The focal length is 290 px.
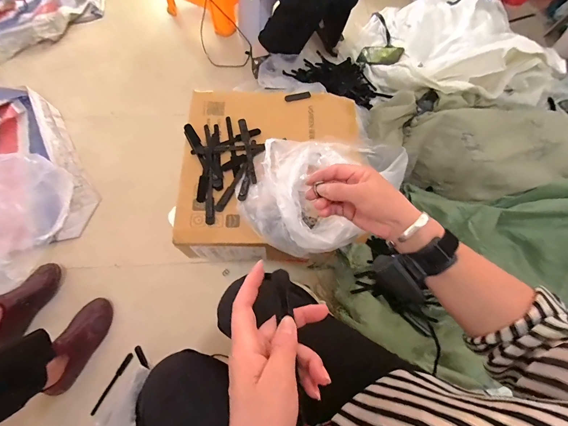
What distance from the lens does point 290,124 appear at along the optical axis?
64.4 cm

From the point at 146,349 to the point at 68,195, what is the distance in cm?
56.6

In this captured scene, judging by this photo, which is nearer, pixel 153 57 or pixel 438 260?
pixel 438 260

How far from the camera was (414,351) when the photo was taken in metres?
0.656

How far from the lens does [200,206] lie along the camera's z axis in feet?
1.854

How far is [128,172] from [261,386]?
1.006 meters

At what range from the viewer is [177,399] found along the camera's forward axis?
41.3 centimetres

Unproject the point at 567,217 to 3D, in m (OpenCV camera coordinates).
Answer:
(0.605, 0.009, 0.609)

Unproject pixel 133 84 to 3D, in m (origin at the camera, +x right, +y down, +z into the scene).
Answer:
(-0.589, -0.500, 1.111)

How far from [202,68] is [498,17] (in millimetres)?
1132

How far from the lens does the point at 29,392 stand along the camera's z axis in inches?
23.56

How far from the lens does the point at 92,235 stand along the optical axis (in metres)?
0.917

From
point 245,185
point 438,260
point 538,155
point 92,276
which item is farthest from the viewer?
point 92,276

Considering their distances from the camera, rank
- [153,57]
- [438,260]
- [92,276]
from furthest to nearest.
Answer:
[153,57] > [92,276] > [438,260]

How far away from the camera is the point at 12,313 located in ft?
2.382

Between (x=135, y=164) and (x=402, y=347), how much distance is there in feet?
3.354

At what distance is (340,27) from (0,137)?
1.309 meters

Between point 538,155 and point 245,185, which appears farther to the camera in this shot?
point 538,155

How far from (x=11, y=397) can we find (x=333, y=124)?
87.5cm

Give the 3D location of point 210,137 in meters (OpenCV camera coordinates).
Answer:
(-0.158, -0.162, 0.610)

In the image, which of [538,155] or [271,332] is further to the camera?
[538,155]

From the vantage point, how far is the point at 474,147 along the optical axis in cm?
73.3

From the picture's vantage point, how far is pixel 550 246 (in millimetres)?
642
